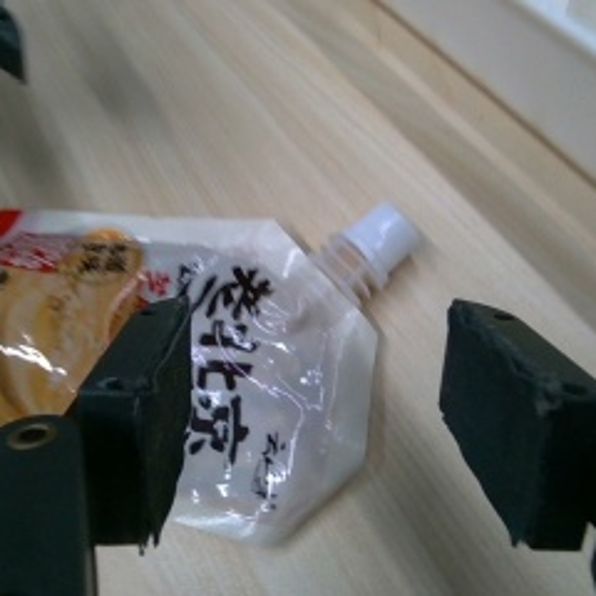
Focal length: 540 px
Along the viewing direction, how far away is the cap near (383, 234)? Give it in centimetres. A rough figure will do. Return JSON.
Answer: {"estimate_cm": 15}
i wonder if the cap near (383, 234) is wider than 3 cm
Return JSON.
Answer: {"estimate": false}
